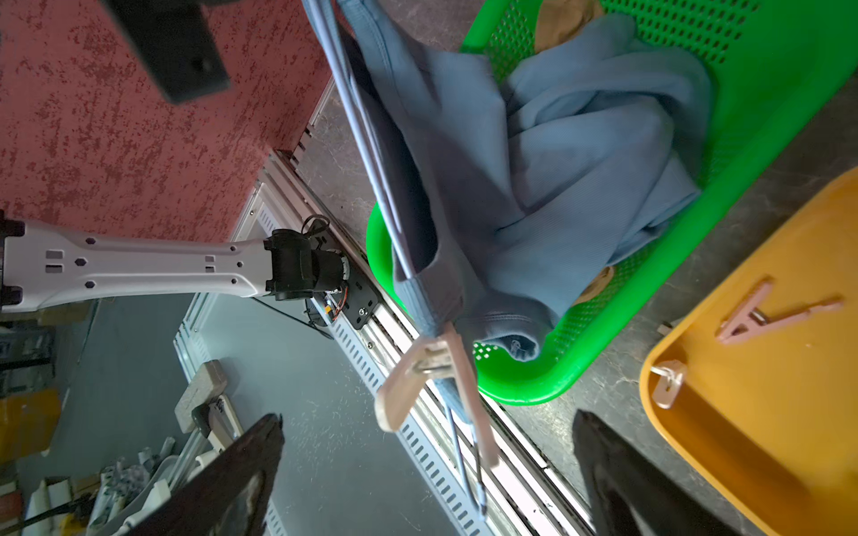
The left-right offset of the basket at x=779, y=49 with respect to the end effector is 26.1 centimeters to the right.
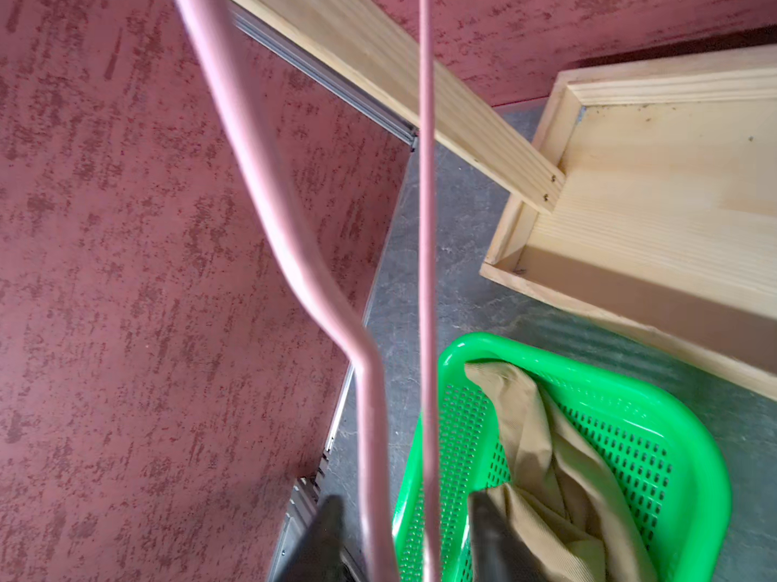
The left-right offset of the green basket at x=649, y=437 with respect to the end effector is 22.6 centimeters to the right.
